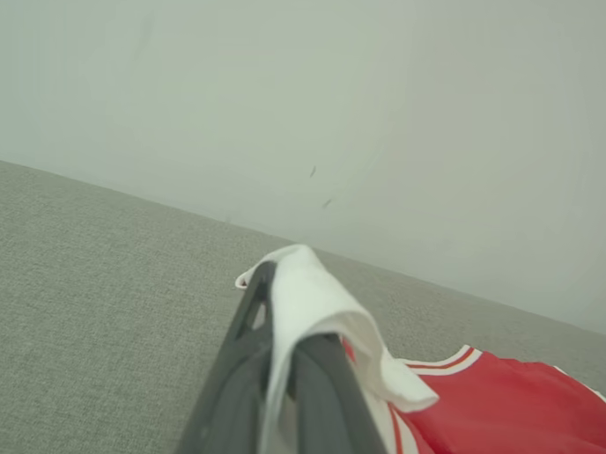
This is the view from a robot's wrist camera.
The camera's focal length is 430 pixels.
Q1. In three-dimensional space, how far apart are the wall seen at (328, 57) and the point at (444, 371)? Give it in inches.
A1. 14.3 inches

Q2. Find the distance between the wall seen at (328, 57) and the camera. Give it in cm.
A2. 49.8 centimeters

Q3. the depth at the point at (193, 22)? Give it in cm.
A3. 47.4 centimeters

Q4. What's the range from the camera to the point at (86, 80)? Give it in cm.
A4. 49.0 centimeters

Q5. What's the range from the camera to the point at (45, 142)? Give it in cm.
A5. 51.4 centimeters

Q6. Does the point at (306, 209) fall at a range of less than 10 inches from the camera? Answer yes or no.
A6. No

